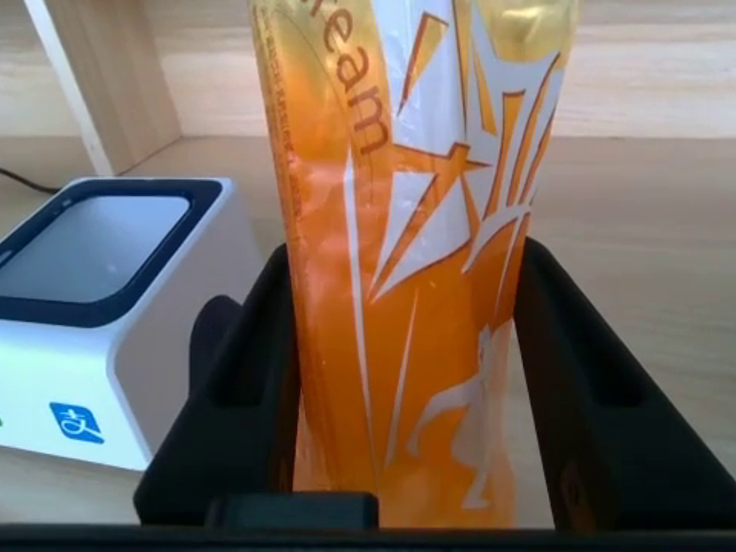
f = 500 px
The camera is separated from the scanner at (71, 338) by 6.6 inches.
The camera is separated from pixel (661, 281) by 9.9 inches.
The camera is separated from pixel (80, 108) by 16.5 inches.
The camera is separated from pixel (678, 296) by 9.5 inches.
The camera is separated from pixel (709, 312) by 9.1 inches.
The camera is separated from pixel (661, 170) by 13.7 inches.
